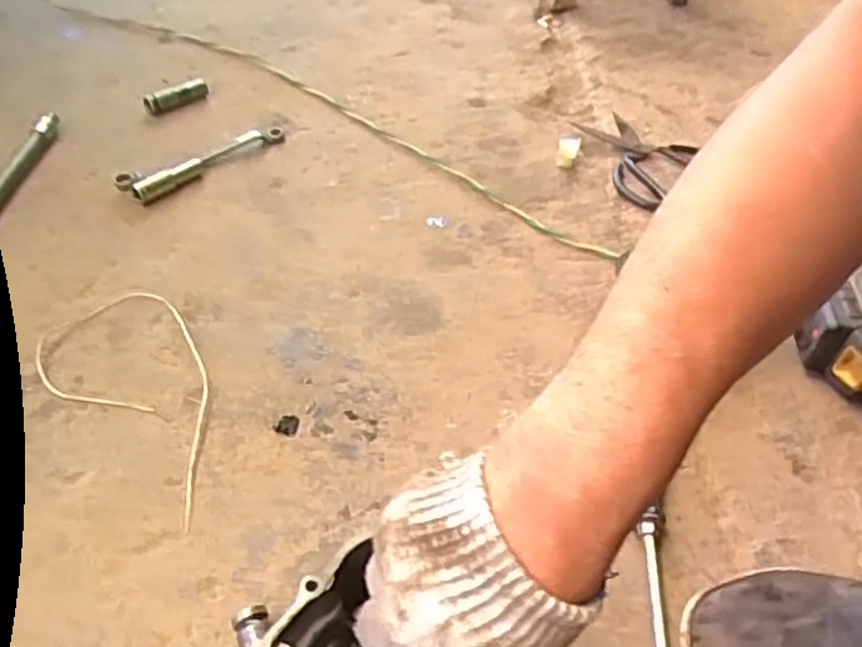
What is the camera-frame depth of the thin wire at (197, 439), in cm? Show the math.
Edge pixels: (35, 346), (193, 511)
True size across the view ≈ 18.1 cm
Size in the image = sqrt((193 - 35)^2 + (511 - 346)^2) = 228 px
Focal length ≈ 750 px
Depth = focal length * true size / size in the image = 750 * 18.1 / 228 = 59.5 cm
